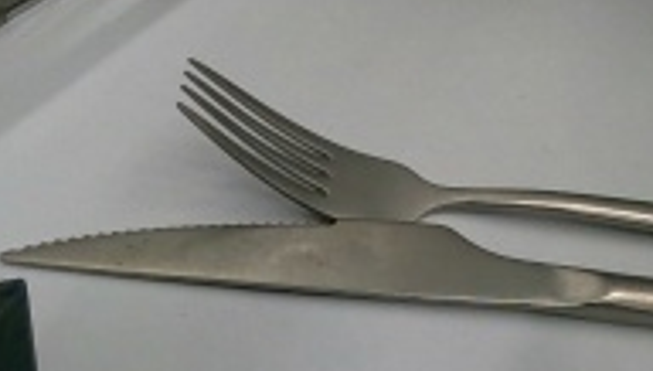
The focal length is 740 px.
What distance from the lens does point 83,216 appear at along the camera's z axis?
0.542 feet

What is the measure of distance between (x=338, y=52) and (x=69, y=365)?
0.384 ft

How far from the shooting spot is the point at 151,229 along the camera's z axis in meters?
0.16

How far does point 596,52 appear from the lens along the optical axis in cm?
22.9

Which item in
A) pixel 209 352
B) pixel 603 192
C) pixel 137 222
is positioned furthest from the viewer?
pixel 603 192

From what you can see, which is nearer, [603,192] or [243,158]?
[243,158]

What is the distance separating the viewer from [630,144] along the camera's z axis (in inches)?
7.95

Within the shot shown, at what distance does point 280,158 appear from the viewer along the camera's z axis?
0.17 m

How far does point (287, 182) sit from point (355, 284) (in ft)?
0.10

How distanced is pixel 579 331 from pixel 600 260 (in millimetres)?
22

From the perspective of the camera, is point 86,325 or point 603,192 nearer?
point 86,325

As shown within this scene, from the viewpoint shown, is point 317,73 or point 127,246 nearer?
point 127,246

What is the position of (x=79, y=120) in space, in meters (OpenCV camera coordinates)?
(-0.061, -0.016, 0.185)

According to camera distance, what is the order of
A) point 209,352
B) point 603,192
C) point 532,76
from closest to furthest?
point 209,352 → point 603,192 → point 532,76

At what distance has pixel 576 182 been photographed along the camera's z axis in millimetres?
189

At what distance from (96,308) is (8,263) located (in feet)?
0.07

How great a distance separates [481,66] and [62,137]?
0.384 ft

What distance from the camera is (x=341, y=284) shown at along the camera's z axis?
0.513 ft

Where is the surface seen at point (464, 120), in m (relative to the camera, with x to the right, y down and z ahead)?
(0.037, -0.017, 0.201)

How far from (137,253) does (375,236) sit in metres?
0.05

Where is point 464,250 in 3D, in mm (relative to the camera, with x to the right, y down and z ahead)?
(31, 15, 164)

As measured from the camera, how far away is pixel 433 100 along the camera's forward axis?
0.674 ft

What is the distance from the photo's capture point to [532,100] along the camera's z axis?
0.21 m
